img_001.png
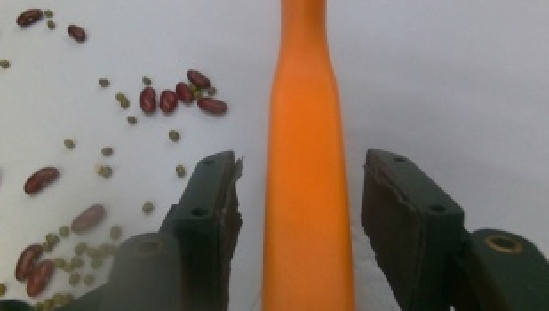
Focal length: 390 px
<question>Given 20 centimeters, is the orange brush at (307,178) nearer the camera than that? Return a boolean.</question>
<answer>true</answer>
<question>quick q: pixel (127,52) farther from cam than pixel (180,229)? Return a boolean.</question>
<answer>true</answer>
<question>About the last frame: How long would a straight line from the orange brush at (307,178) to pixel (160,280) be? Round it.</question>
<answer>around 4 centimeters</answer>
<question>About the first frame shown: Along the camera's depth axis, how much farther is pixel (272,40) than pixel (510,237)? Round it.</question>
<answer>around 15 centimeters</answer>
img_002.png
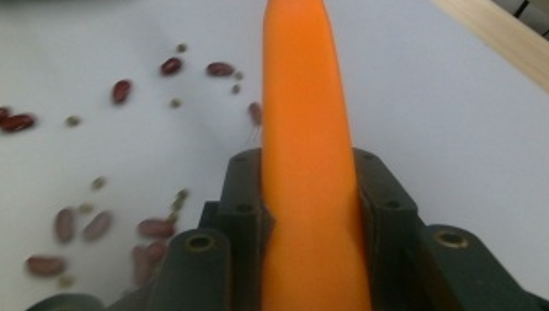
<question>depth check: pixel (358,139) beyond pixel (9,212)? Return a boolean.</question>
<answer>true</answer>
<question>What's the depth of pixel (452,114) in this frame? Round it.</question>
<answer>around 25 centimeters</answer>
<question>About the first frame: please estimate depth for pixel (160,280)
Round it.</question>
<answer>around 6 centimeters</answer>
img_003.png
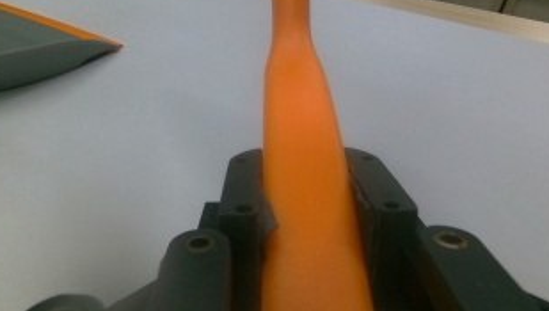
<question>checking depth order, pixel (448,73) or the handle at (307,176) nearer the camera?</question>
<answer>the handle at (307,176)</answer>
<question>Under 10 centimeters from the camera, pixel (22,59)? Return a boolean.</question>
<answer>false</answer>
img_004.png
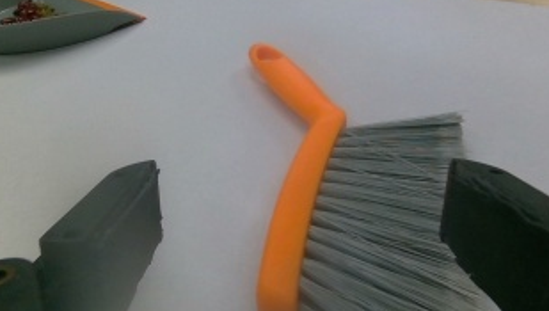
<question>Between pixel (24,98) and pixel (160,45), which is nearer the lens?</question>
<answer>pixel (24,98)</answer>
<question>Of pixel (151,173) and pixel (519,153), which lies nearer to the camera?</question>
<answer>pixel (151,173)</answer>
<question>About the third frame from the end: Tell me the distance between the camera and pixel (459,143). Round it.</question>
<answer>around 23 centimeters</answer>
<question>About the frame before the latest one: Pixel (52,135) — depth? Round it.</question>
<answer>around 22 centimeters</answer>
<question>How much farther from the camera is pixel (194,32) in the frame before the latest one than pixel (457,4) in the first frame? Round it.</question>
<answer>10 centimeters</answer>
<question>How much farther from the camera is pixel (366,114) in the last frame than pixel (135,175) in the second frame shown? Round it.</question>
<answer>4 centimeters</answer>
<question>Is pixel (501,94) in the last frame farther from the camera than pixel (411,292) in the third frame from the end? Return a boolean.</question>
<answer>true</answer>
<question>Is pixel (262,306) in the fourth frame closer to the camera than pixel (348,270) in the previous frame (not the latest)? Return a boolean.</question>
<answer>false</answer>
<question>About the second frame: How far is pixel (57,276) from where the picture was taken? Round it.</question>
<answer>around 15 centimeters</answer>
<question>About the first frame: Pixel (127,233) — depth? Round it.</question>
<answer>around 17 centimeters</answer>
